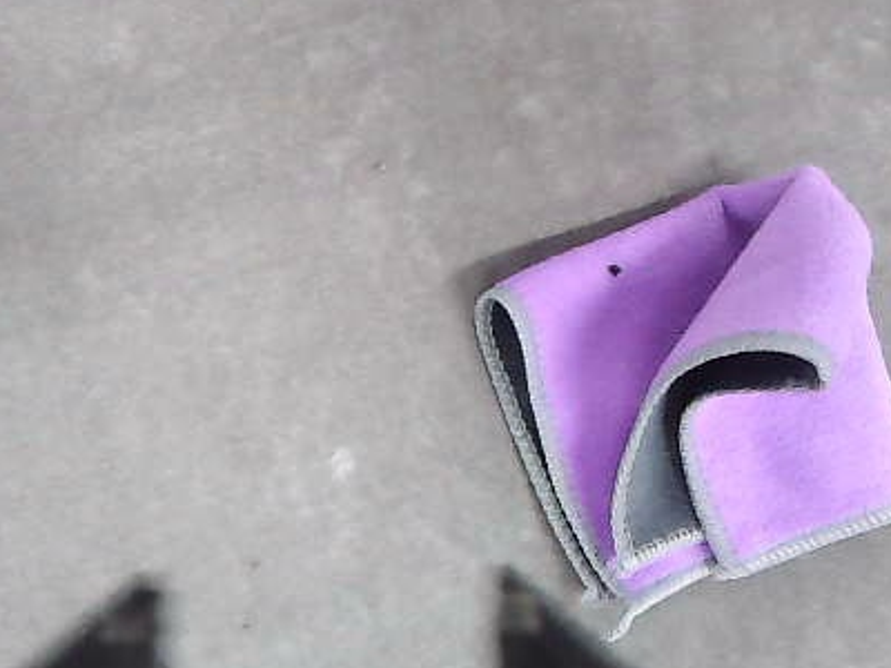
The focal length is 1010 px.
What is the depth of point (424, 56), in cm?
35.9
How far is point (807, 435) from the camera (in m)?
0.358
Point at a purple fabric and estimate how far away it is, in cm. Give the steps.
Pixel: (705, 417)
Endpoints: (523, 456), (875, 328)
Apparent size = √((875 − 523)² + (456 − 328)²) = 375 px
Physical size ≈ 13.6 cm
Distance from the camera = focal length × physical size / apparent size = 1010 × 13.6 / 375 = 36.6 cm
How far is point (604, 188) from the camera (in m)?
0.369
